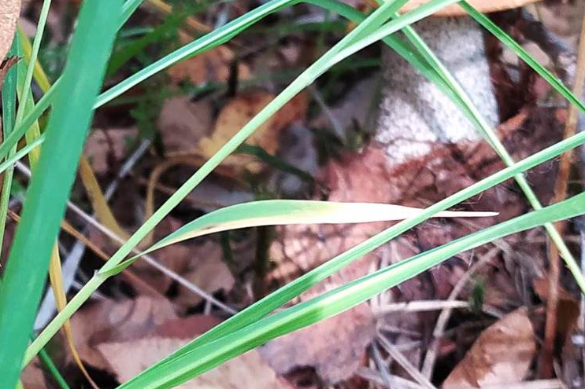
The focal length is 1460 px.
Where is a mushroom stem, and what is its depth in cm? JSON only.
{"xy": [426, 100], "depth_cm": 35.8}
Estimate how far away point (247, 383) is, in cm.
30.8
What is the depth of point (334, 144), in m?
0.370
